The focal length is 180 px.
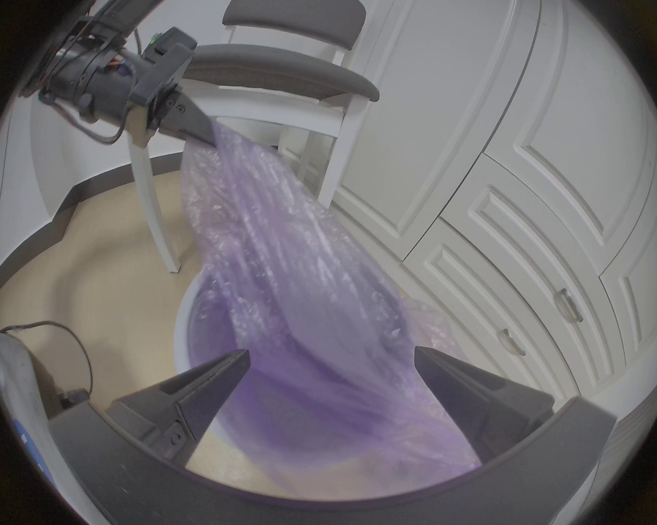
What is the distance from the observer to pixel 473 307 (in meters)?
0.392

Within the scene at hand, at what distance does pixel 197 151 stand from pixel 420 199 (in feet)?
1.548

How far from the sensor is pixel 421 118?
0.329 meters

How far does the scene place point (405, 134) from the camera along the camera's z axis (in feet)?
1.229

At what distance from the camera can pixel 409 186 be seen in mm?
427

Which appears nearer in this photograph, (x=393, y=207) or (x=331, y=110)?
(x=331, y=110)

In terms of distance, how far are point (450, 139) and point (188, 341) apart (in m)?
0.554

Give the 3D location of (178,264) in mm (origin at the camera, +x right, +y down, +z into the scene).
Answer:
(-378, 4, 368)

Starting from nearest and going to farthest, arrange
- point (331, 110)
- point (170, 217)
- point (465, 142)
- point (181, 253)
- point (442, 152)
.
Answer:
point (331, 110)
point (465, 142)
point (442, 152)
point (181, 253)
point (170, 217)

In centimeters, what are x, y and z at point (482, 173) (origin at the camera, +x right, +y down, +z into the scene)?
(33.6, -19.5, 28.2)

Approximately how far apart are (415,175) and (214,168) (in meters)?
0.451

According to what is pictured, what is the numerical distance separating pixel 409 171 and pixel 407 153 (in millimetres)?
47

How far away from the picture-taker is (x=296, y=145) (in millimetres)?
690

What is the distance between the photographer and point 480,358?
1.316 feet

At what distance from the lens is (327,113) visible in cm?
20.4

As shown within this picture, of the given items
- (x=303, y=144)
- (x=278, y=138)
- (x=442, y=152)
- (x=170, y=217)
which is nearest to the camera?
(x=442, y=152)

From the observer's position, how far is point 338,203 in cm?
63.6

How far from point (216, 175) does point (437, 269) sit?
51.9cm

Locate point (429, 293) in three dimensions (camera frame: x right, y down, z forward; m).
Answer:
(0.309, 0.090, 0.491)

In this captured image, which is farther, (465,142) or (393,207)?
(393,207)

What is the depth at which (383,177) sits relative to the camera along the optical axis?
1.545 ft

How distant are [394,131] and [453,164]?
18.2 centimetres

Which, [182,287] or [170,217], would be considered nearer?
[182,287]
